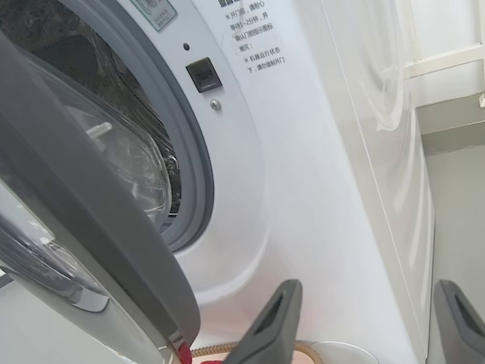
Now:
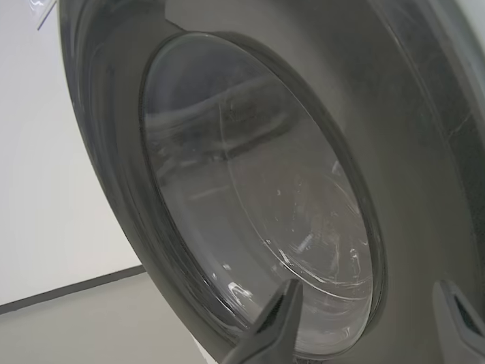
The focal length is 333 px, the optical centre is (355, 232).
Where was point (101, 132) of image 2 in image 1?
out of view
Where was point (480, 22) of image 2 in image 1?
out of view
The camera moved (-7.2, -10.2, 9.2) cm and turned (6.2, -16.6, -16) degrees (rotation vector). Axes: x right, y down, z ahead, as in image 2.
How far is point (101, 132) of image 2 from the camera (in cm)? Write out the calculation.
In image 1: out of view, so can't triangulate
Estimated depth ≈ 34.3 cm
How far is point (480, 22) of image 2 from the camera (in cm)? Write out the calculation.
In image 1: out of view, so can't triangulate
Estimated depth ≈ 13.8 cm
